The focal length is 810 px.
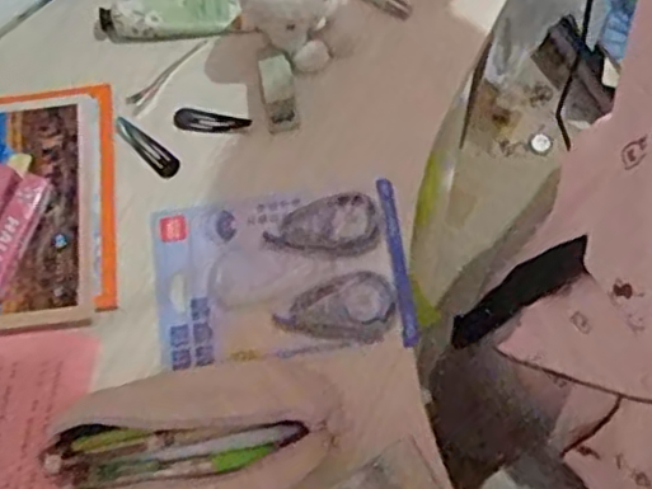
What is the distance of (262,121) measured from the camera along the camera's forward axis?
659 millimetres

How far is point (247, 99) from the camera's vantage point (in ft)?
2.18

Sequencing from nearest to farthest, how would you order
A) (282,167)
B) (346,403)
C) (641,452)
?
(641,452), (346,403), (282,167)

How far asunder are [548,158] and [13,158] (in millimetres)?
1085

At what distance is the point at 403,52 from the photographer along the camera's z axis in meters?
0.68

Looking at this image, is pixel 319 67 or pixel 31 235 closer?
pixel 31 235

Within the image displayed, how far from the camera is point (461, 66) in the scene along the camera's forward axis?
675mm

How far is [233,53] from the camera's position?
2.216 feet

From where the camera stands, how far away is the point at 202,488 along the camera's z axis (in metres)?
0.55

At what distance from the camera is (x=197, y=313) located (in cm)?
61.6

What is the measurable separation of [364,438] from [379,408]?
2.4 centimetres

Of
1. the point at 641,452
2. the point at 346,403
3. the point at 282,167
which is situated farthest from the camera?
the point at 282,167

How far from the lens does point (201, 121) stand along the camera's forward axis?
0.67 m

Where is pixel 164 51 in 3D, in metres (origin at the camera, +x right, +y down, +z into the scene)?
(-0.135, -0.163, 0.680)

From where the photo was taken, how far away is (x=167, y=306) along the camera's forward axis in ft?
2.03

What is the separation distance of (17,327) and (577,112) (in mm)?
1144

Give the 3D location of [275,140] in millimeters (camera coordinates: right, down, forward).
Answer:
(-41, -85, 660)

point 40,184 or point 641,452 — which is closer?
point 641,452

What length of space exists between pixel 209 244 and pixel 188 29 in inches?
7.52

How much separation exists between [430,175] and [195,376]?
0.804ft

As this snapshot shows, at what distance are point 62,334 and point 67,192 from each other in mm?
110

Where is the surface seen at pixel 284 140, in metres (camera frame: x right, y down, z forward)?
(-0.034, -0.085, 0.661)

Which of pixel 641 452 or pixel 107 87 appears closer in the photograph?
pixel 641 452
